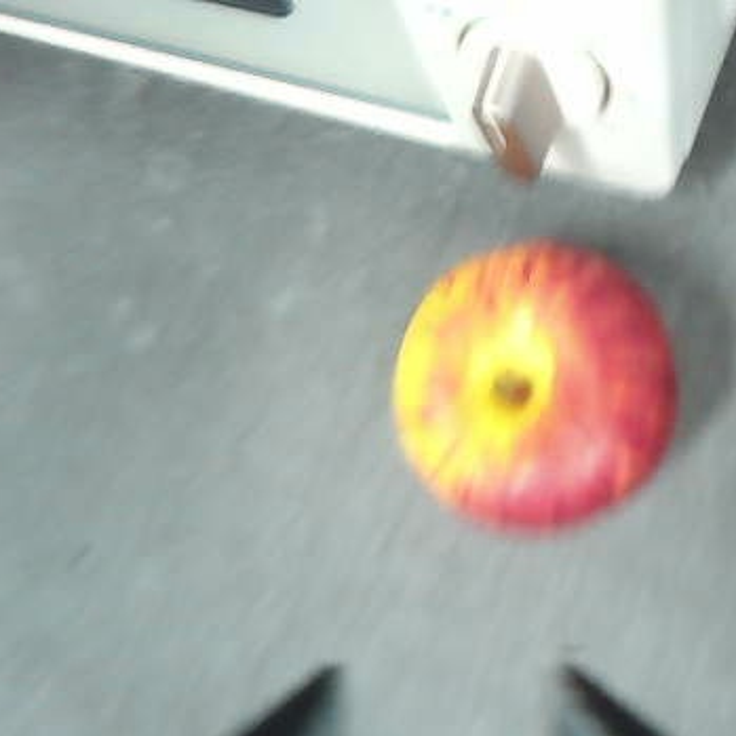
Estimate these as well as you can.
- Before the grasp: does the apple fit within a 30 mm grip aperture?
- No
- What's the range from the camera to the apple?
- ~231 mm
